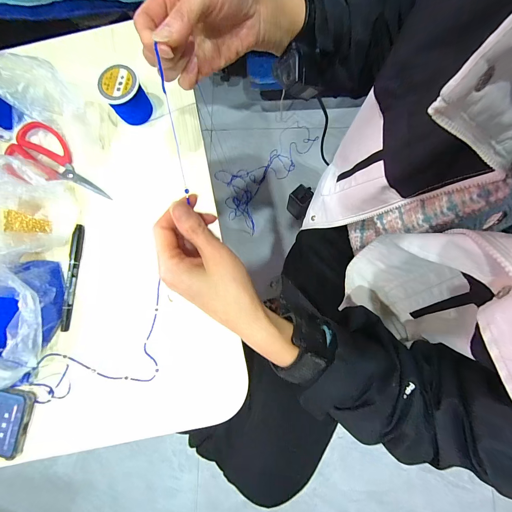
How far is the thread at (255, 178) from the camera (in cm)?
89.0
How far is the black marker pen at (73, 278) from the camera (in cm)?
35.1
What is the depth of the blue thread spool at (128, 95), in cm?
35.7
